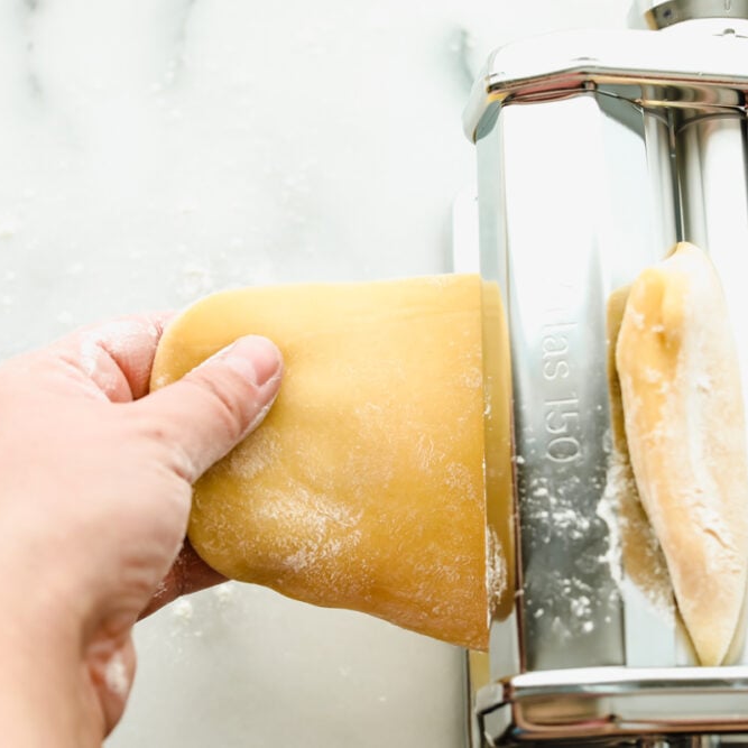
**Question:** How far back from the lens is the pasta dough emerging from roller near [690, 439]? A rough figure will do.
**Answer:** around 0.46 metres

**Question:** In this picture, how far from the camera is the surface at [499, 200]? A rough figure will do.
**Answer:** around 0.48 metres

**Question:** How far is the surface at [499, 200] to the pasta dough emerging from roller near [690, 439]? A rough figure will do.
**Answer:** around 0.09 metres

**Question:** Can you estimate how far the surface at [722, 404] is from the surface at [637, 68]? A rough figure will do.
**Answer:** around 0.11 metres

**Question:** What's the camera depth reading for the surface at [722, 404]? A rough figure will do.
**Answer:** around 0.47 metres

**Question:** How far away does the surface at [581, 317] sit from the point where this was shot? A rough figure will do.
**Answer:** around 0.47 metres

